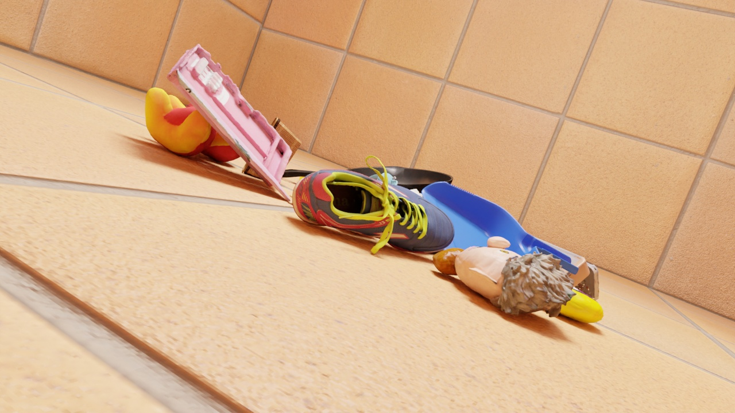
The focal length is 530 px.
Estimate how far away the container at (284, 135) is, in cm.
94.6
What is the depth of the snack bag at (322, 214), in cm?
76.5
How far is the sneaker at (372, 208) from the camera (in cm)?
66.5
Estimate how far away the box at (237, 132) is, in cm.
79.0
